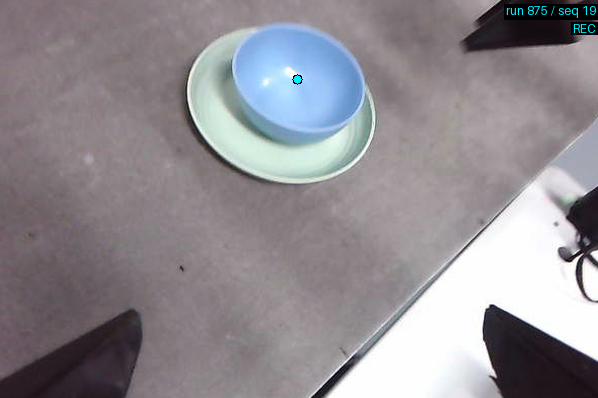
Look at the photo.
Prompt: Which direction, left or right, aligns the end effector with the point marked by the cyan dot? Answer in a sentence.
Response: To line up with the point marked by the cyan dot, the gripper must shift left.

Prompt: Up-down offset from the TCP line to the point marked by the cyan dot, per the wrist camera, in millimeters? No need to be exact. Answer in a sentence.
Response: The vertical component of the point marked by the cyan dot's offset from the gripper axis, in the wrist image, is 26 mm up.

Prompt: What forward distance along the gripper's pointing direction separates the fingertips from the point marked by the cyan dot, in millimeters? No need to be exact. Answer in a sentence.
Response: In the pointing direction, the distance still to close between the jaws and the point marked by the cyan dot is 435 mm.

